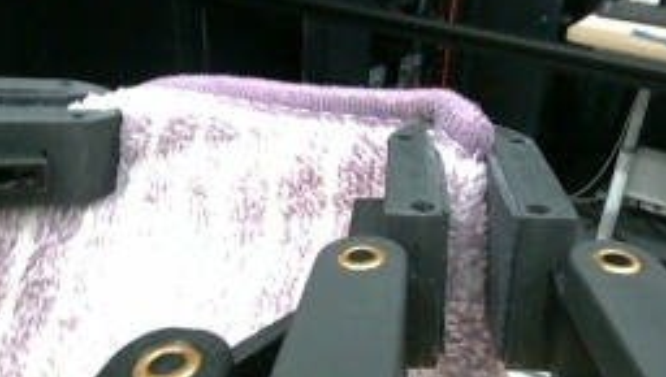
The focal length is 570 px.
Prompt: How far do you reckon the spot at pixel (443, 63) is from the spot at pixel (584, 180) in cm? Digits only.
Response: 64.4

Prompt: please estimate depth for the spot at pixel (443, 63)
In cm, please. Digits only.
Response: 198.1

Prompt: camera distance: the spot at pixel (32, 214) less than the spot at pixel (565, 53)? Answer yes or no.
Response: yes

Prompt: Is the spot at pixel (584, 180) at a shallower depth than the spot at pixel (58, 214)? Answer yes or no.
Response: no

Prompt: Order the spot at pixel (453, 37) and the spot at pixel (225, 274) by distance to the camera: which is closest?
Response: spot at pixel (225, 274)

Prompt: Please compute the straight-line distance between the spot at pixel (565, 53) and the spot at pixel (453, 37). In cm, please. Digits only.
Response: 20.1

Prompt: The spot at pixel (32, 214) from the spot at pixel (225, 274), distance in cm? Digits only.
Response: 5.0

